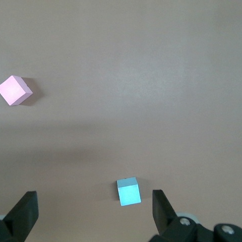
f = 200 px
A grasp on the light blue block seen at x=127, y=192 requires a jaw opening of about 64 mm.
In camera coordinates, the light blue block seen at x=127, y=192 has a depth of 580 mm.
